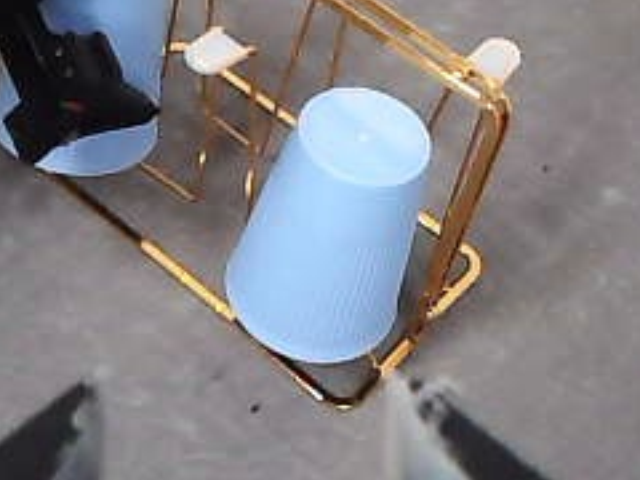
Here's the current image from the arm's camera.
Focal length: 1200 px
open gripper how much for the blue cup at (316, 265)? 6.7 cm.
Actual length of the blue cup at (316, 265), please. 12.5 cm.
